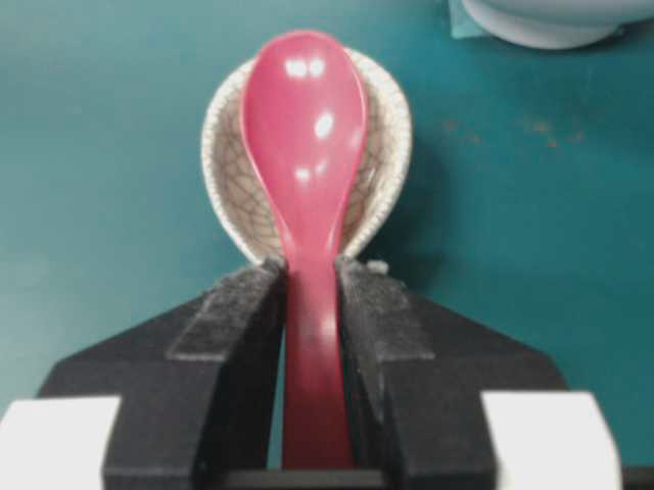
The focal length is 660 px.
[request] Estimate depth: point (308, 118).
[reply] 19.9 centimetres
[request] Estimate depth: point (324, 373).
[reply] 15.7 centimetres
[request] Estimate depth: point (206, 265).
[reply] 20.7 centimetres
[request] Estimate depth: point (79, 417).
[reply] 7.7 centimetres
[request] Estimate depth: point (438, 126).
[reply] 23.6 centimetres
